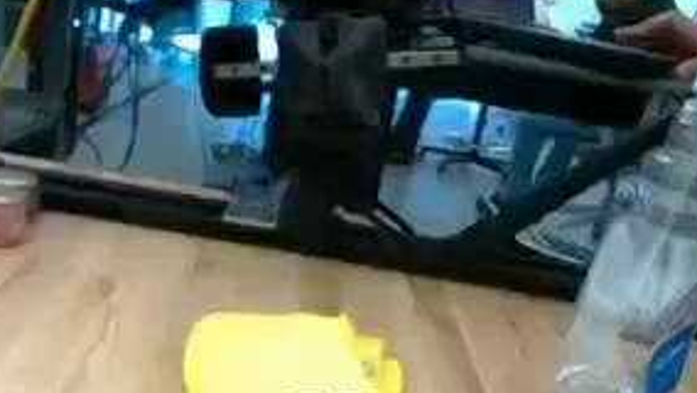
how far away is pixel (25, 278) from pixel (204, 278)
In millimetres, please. ~143 mm
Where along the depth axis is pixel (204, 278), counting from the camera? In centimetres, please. ~64.5 cm
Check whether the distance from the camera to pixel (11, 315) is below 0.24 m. No
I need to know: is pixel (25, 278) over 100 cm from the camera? No
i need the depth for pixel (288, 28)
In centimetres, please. ~57.1 cm
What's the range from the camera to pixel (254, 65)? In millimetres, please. ~585 mm
